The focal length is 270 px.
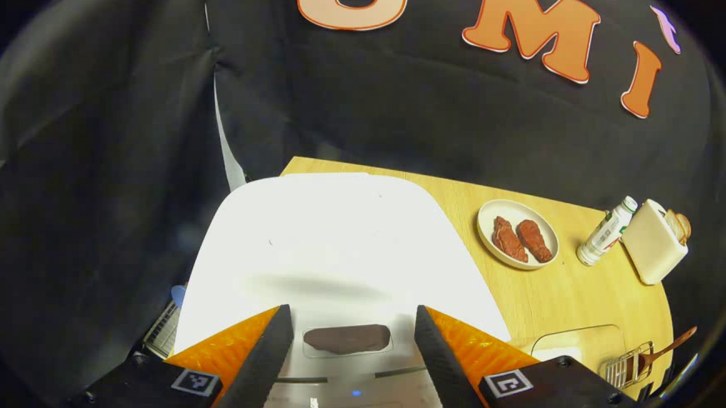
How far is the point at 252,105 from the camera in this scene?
707 millimetres

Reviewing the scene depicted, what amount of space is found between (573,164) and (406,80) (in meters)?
0.54

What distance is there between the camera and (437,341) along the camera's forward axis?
112 millimetres

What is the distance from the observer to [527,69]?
0.45 metres

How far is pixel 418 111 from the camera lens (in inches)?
24.03

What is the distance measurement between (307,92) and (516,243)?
2.105 feet

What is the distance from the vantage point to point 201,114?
65.8 centimetres

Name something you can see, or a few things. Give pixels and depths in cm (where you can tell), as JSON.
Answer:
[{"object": "bottle", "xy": [606, 231]}, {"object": "plate", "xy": [518, 234], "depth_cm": 48.4}, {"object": "rice cooker", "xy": [335, 254]}, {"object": "chopstick holder", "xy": [624, 373]}, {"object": "table", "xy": [570, 304], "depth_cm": 35.8}, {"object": "toaster", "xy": [658, 241]}]

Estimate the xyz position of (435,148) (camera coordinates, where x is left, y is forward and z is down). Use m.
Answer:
(-0.193, 0.676, -0.166)

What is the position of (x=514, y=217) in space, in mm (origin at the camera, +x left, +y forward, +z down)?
(-339, 527, 35)

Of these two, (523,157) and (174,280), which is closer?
(523,157)

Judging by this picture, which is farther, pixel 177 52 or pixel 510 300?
pixel 177 52

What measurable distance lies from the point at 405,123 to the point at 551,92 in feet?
1.30

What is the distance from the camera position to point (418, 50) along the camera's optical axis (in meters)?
0.50

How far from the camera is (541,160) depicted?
60.9cm

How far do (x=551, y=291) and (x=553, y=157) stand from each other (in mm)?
426

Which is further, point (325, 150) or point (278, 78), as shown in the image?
point (325, 150)

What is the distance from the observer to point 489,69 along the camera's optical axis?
484 millimetres
